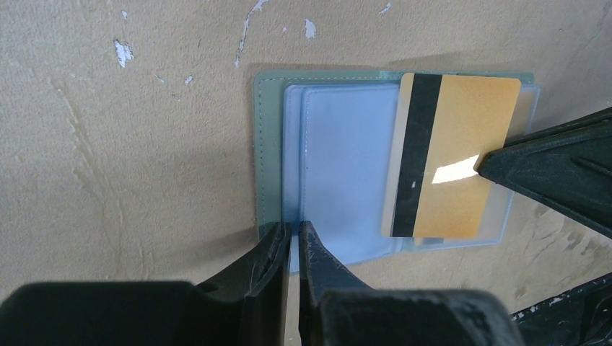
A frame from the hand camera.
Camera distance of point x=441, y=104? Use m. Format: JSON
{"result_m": 0.143}

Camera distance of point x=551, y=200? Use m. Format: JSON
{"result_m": 0.143}

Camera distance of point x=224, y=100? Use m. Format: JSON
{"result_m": 0.126}

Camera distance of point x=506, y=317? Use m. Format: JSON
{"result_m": 0.031}

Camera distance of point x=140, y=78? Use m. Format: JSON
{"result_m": 0.113}

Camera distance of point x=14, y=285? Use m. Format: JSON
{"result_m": 0.122}

